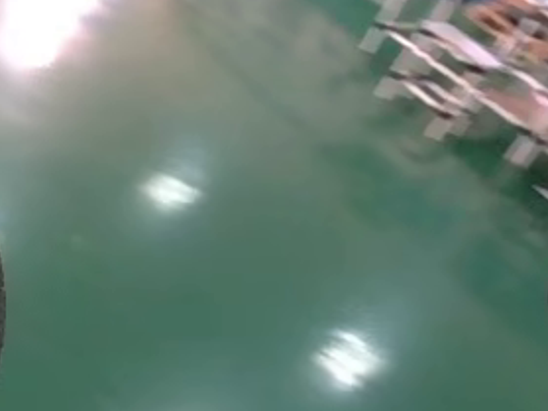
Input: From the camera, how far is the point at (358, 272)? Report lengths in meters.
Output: ~2.72 metres
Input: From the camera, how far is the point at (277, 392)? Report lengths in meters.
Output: ~2.09 metres
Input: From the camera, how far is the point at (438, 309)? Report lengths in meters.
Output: ~2.76 metres
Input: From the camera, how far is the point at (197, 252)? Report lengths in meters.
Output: ~2.36 metres
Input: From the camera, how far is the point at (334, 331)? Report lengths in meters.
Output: ~2.40 metres
